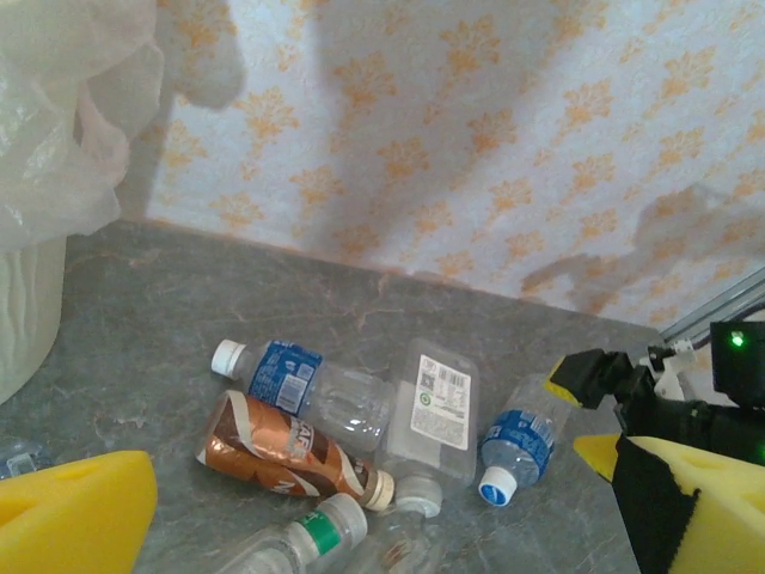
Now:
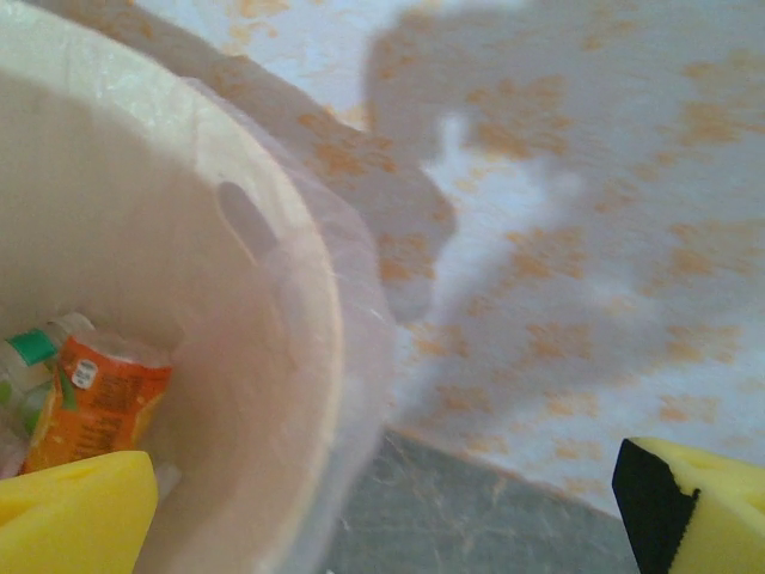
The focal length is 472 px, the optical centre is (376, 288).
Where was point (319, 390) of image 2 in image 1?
out of view
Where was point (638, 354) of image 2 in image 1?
[431, 74]
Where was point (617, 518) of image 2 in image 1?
[494, 294]
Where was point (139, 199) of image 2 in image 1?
out of view
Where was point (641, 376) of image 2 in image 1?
[443, 101]
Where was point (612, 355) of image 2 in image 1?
[412, 83]
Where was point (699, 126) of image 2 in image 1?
out of view
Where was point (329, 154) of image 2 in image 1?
out of view
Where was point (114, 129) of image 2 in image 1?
out of view
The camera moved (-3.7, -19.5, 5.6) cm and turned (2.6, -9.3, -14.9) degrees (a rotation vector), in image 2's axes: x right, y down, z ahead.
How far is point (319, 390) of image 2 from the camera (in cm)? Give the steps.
Same point in image 1: out of view, so can't triangulate
Estimated depth ≈ 16.7 cm
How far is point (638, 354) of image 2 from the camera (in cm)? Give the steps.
Same point in image 1: (431, 74)
Lens distortion: small
Without the rotation = (431, 74) rotated by (-2.6, 9.3, 14.9) degrees = (561, 122)
Shift in y = 122 - 354 = -232 px
Pixels from centre = 122 - 288 = -166 px
Depth = (focal length * move down - pixels from centre * move ahead) / shift = (472 * (-19.5) - (-166) * 5.6) / (-232) = (-9204 - (-929.6)) / (-232) = -8274.4 / (-232) = 35.7 cm
